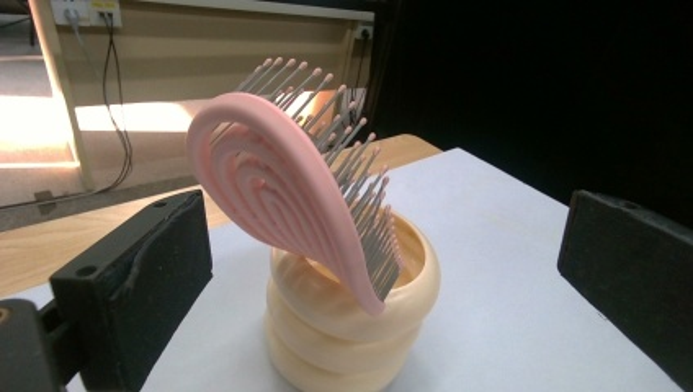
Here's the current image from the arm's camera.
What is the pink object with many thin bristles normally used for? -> It is normally used for brushing and detangling hair.
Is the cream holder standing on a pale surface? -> Yes, the cream holder is standing on a pale surface.
I'd like the distance from the camera to the cream ringed holder located at (352, 327). [m] Answer in a sentence. -> Relative to the camera, the cream ringed holder located at (352, 327) sits at a depth of 0.18 m.
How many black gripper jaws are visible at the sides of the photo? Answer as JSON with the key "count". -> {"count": 2}
